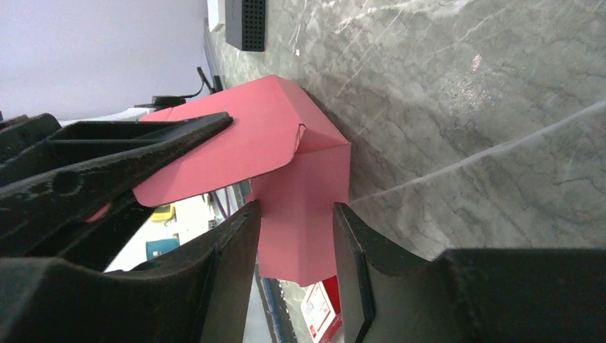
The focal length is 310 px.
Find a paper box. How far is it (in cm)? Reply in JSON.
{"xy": [283, 148], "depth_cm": 13.3}
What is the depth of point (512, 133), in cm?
10.8
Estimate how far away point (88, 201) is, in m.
0.113
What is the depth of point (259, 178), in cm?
15.3
